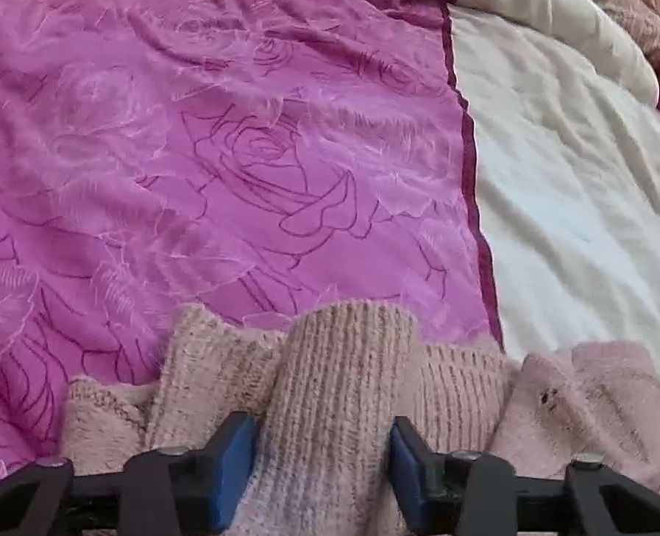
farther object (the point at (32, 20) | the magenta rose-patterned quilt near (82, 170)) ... the point at (32, 20)
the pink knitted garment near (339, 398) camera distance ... 0.133 meters
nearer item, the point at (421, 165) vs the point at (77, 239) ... the point at (77, 239)
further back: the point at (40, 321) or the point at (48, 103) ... the point at (48, 103)
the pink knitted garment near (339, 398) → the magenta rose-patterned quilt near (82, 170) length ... 0.137 meters
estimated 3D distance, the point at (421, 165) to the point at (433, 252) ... 0.076 meters
